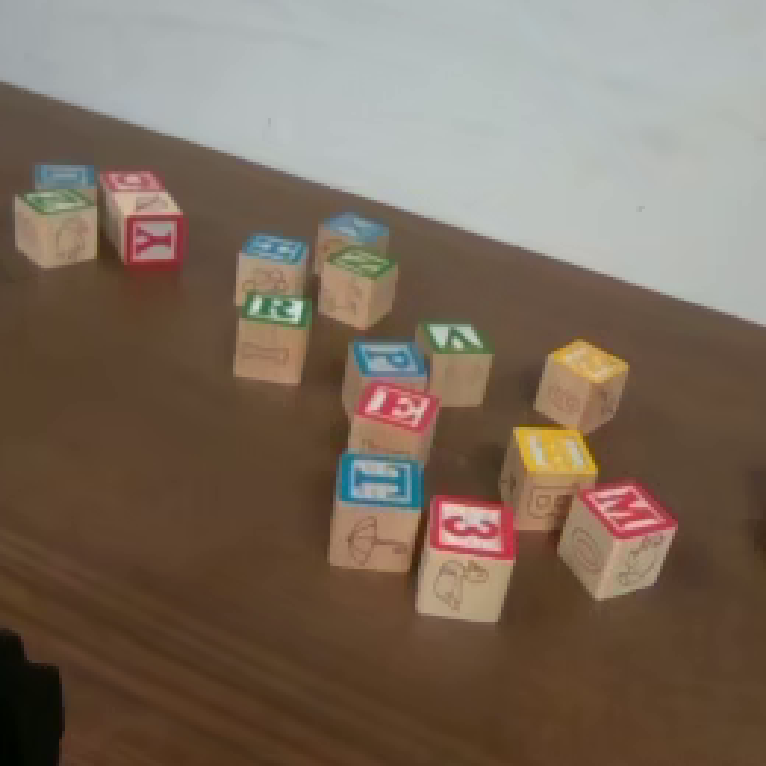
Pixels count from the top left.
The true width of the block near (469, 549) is 30 millimeters.
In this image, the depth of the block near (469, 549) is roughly 329 millimeters.
